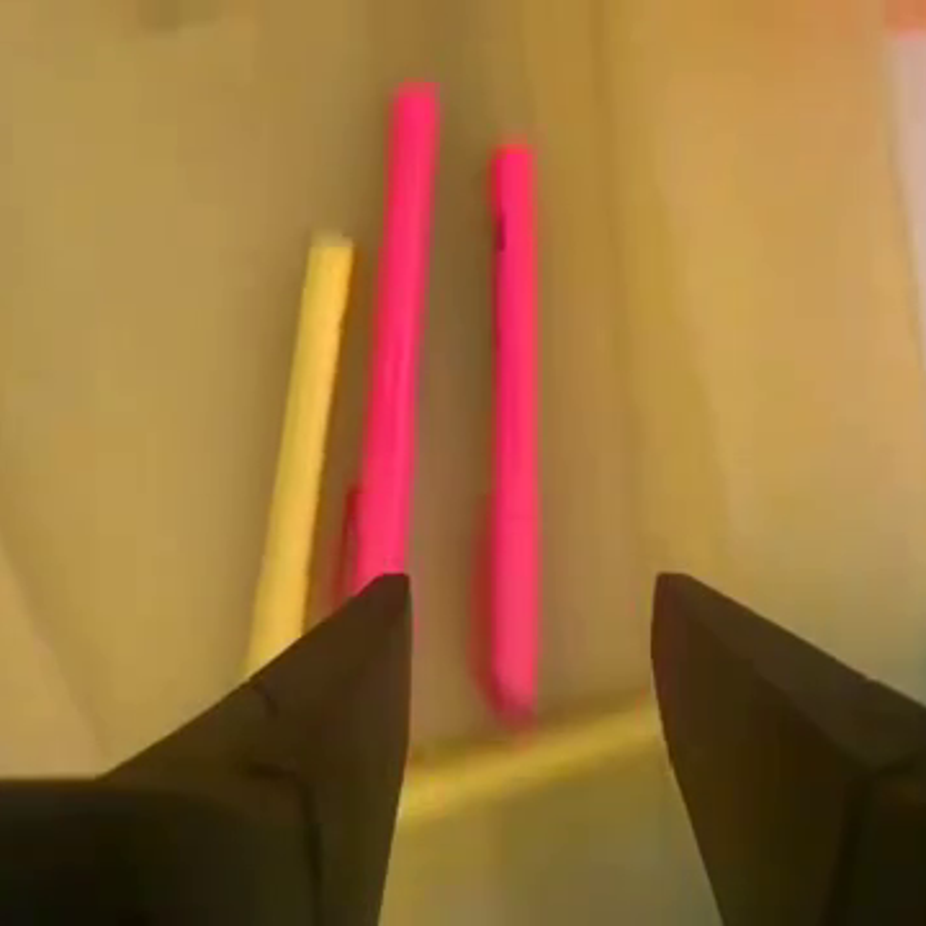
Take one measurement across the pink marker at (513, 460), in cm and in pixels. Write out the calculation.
Physical size ≈ 13.7 cm
Opposite edges: (513, 145), (513, 721)
Apparent size = 721 - 145 = 576 px
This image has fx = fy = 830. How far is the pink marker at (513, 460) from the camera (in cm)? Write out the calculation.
Depth = focal length · physical size / apparent size = 830 · 13.7 / 576 = 19.7 cm
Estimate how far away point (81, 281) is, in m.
0.173
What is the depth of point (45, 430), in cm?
17.8
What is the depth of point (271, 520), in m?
0.188
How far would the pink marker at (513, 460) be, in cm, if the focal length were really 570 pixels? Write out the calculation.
Depth = focal length · physical size / apparent size = 570 · 13.7 / 576 = 13.6 cm
